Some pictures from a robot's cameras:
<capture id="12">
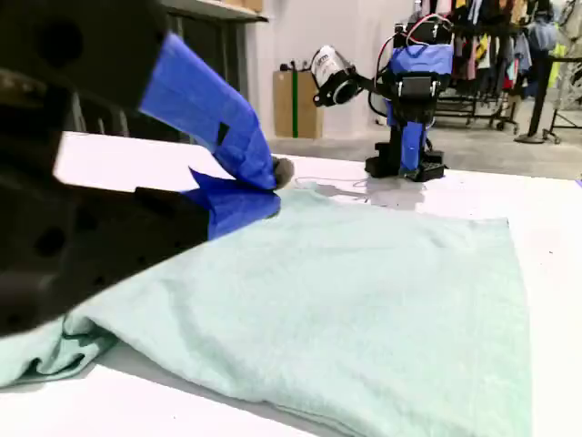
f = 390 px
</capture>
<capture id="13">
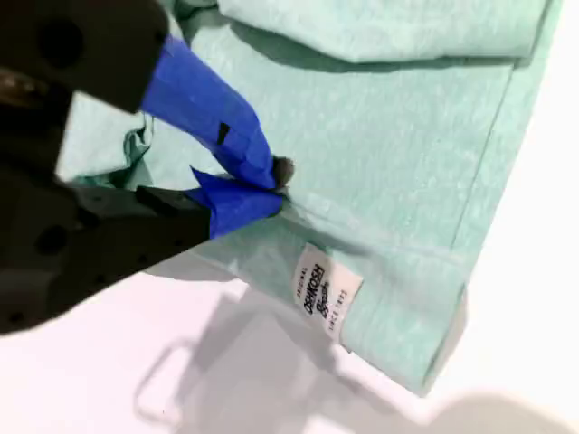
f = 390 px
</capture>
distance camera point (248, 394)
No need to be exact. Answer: That's 135 mm.
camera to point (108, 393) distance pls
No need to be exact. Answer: About 170 mm.
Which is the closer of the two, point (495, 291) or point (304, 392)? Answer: The closer one is point (495, 291).
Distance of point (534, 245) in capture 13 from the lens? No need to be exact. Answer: That's 100 mm.
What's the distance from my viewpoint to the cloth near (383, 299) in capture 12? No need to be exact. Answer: About 215 mm.
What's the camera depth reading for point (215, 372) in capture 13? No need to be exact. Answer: Point (215, 372) in capture 13 sits about 143 mm away.
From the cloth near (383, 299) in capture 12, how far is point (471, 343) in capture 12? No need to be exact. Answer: I'd say 48 mm.
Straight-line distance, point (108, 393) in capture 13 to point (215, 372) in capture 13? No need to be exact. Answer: Straight line: 61 mm.
